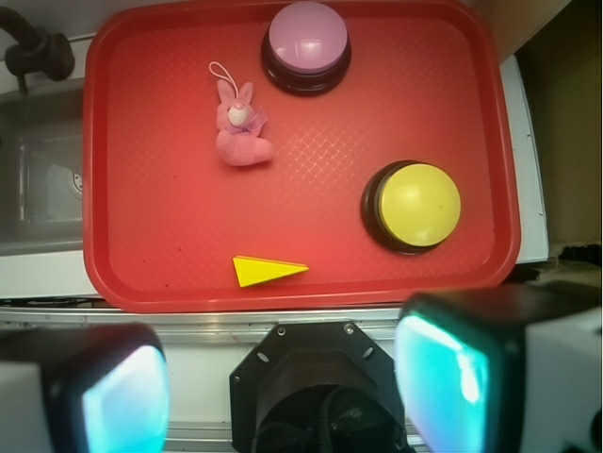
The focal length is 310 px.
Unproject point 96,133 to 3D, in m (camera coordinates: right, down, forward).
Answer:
(-0.186, -0.096, 0.295)

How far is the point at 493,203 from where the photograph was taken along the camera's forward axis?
0.309 meters

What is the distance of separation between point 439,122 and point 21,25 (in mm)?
413

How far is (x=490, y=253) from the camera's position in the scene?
1.004 ft

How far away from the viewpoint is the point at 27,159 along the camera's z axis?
31.4 cm

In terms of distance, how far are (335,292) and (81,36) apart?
37.5 cm

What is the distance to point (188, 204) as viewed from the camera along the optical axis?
30.2cm

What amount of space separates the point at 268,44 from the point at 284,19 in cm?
2.7

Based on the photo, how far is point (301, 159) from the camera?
0.306 meters

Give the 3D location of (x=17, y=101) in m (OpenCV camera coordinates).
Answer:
(-0.302, -0.145, 0.317)

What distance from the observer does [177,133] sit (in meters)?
0.305

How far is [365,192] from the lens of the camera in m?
0.299

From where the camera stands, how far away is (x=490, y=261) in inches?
11.92

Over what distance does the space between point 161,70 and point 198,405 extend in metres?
0.338

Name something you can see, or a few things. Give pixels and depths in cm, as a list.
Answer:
- tray [133,237]: 29.9 cm
- bunny [240,130]: 28.8 cm
- pink button [306,40]: 28.0 cm
- yellow wedge [266,270]: 27.7 cm
